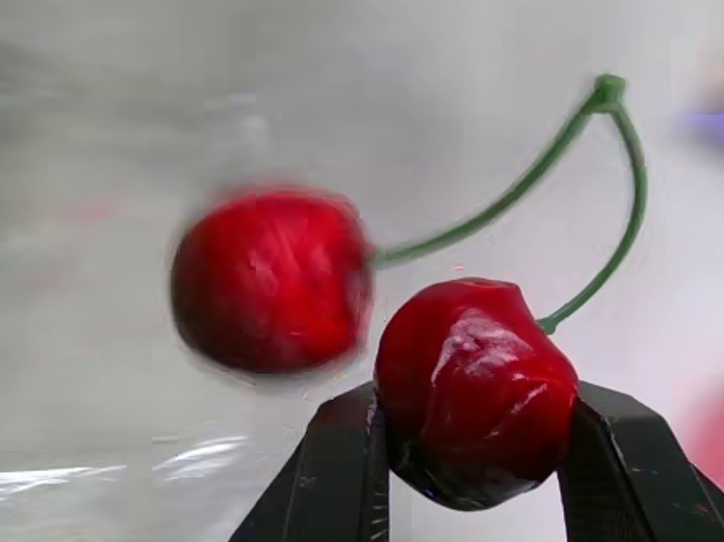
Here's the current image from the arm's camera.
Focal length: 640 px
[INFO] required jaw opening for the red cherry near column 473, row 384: 2.6 cm
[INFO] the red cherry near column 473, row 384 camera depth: 8.2 cm
